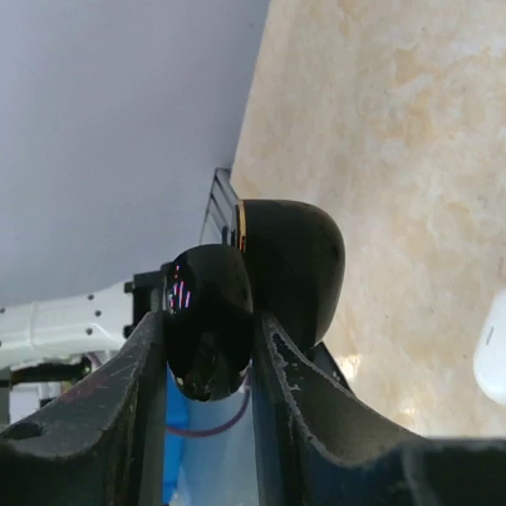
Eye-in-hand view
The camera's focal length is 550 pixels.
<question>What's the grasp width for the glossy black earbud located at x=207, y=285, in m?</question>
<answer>0.020m</answer>
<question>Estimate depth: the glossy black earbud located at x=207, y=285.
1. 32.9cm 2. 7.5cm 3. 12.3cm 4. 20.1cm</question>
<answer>3</answer>
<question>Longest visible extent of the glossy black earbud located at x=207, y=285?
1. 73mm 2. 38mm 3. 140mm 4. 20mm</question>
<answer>2</answer>
